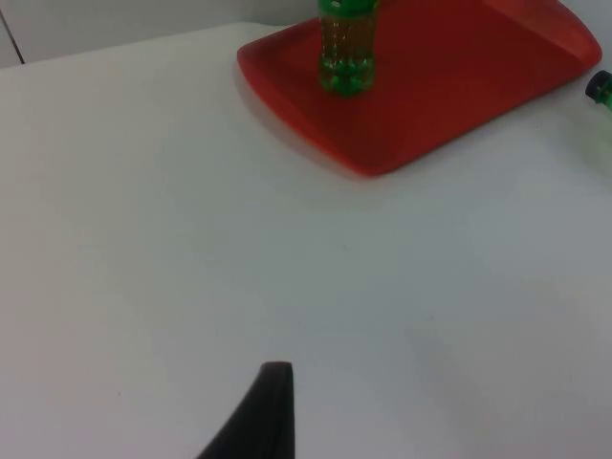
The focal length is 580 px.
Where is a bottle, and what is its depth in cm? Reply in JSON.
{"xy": [347, 66], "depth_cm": 61.1}
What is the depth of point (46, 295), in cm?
48.0
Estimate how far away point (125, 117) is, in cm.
62.5
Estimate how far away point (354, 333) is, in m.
0.454
